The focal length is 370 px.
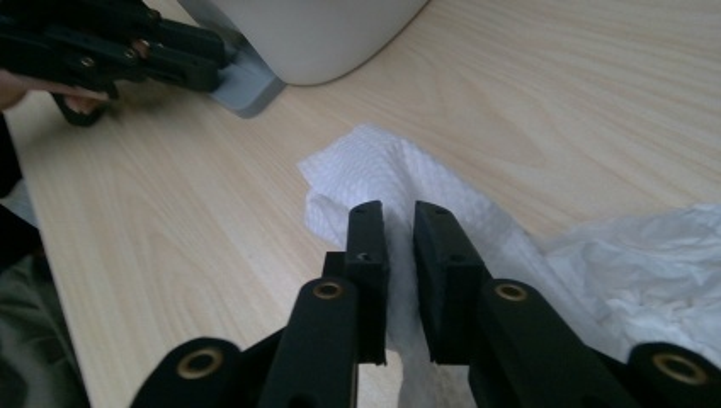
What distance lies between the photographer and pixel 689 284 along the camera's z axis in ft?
0.335

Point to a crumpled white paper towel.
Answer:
[400,170]

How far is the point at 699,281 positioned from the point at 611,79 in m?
0.109

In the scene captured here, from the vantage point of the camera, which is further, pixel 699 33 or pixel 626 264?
pixel 699 33

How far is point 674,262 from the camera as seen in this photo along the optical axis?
4.24 inches

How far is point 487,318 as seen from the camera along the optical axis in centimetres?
6.4

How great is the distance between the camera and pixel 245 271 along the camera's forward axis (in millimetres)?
191

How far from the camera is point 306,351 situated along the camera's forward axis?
54 mm

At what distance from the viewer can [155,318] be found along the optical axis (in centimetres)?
19.7

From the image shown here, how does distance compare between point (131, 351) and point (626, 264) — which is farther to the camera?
point (131, 351)

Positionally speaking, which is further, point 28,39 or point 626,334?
point 28,39

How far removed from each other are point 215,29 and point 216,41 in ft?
0.101

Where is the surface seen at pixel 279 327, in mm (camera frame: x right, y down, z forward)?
(-37, 58, 172)

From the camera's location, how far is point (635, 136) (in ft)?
0.513

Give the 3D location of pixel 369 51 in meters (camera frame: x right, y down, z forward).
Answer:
(0.006, -0.091, 0.221)

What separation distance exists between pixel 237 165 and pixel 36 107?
26.7 cm

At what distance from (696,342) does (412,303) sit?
0.076 m

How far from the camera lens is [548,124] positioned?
172 millimetres
